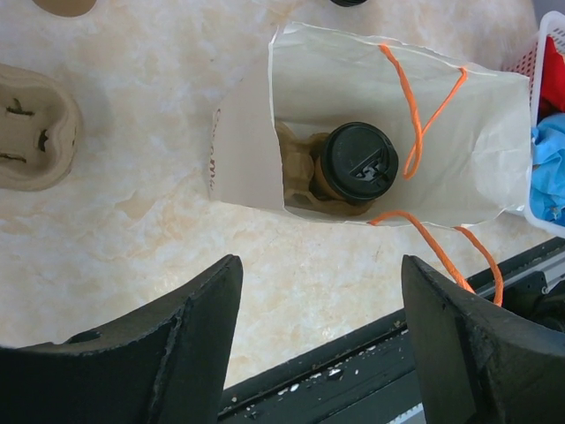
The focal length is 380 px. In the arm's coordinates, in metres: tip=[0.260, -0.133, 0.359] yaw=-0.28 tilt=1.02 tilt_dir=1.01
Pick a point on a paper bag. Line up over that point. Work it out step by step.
Paper bag: pixel (320, 84)
Spot straight below the gripper: (202, 250)
Error right in the picture ≈ 0.079 m
Error up in the picture ≈ 0.156 m
Picture right, in the arm's axes = (cos(yaw), sin(yaw)) = (cos(-0.28), sin(-0.28)) = (0.961, -0.276)
Picture up, in the arm's axes = (-sin(yaw), cos(yaw)) = (0.276, 0.961)
Move = error right × picture right + error up × picture up = 0.079 × (0.961, -0.276) + 0.156 × (0.276, 0.961) = (0.119, 0.128) m
New position = tip + move = (0.260, -0.133) + (0.119, 0.128) = (0.379, -0.005) m
Length of the move = √(0.119² + 0.128²) = 0.175 m
Lined up before moving (within 0.02 m)? 0.175 ≥ 0.02, so no
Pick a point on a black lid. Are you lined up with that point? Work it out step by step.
Black lid: pixel (359, 155)
Spot straight below the gripper: (202, 250)
Error right in the picture ≈ 0.143 m
Error up in the picture ≈ 0.104 m
Picture right, in the arm's axes = (cos(yaw), sin(yaw)) = (cos(-0.28), sin(-0.28)) = (0.961, -0.276)
Picture up, in the arm's axes = (-sin(yaw), cos(yaw)) = (0.276, 0.961)
Move = error right × picture right + error up × picture up = 0.143 × (0.961, -0.276) + 0.104 × (0.276, 0.961) = (0.166, 0.060) m
New position = tip + move = (0.260, -0.133) + (0.166, 0.060) = (0.426, -0.073) m
Length of the move = √(0.166² + 0.060²) = 0.177 m
Lined up (within 0.02 m)? 0.177 ≥ 0.02, so no
